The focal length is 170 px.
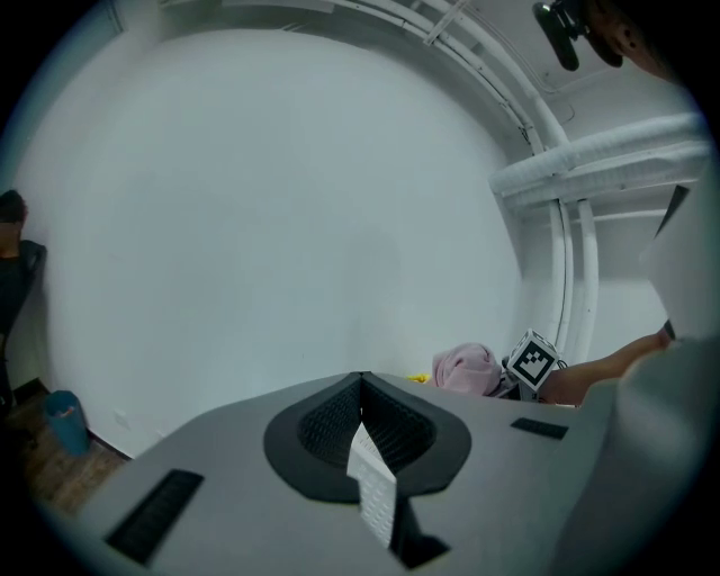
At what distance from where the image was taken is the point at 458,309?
0.691 m

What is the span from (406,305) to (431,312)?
12.5cm

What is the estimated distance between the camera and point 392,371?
57.9 cm

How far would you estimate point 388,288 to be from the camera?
1.847 feet

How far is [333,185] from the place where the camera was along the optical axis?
486mm

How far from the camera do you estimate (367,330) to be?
54.1cm

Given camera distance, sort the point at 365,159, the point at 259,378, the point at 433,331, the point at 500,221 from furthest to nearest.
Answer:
the point at 500,221, the point at 433,331, the point at 365,159, the point at 259,378

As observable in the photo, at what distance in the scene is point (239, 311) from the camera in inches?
16.03

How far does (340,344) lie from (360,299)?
0.506 feet

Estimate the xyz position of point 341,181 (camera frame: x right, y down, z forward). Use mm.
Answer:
(-62, -348, 494)

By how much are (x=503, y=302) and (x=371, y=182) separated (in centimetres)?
98.5

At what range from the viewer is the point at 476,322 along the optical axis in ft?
2.451

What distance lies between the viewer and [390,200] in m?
0.558

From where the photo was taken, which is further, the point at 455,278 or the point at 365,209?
the point at 455,278

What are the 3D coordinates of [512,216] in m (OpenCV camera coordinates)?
(1.060, -0.508, 0.898)

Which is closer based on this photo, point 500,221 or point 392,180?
point 392,180

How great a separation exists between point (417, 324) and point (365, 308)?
0.226 meters
